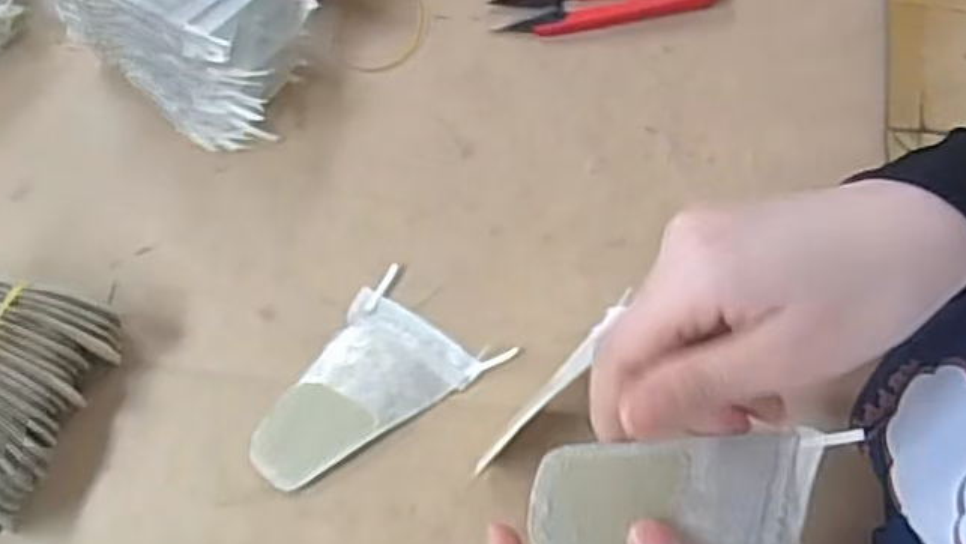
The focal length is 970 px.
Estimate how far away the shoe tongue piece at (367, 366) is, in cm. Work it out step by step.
Opposite edges: (286, 494), (510, 348)
Actual span ~ 11.8 cm
Span in pixels = sqrt((510 - 286)**2 + (494 - 348)**2) = 267 px
Distance = focal length * actual span / span in pixels = 970 * 11.8 / 267 = 42.9 cm
